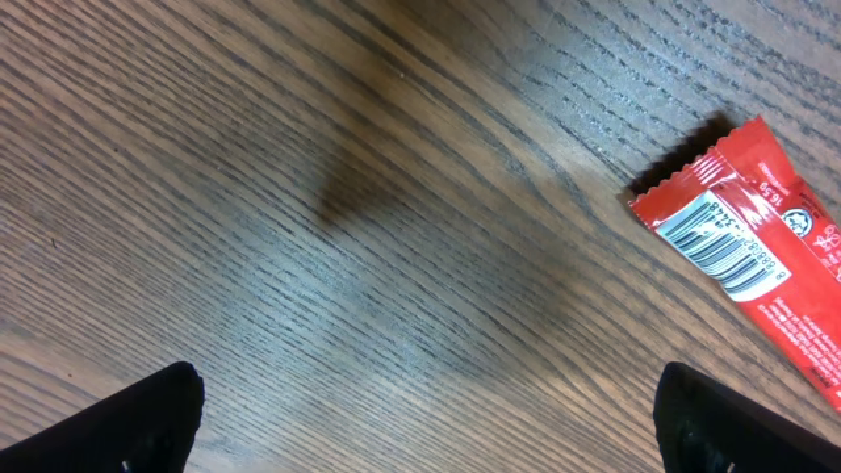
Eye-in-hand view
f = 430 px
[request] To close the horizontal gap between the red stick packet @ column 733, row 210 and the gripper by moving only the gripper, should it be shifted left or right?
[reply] right
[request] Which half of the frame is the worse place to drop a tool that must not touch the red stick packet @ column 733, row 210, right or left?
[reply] right
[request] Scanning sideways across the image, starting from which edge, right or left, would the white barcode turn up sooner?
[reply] right
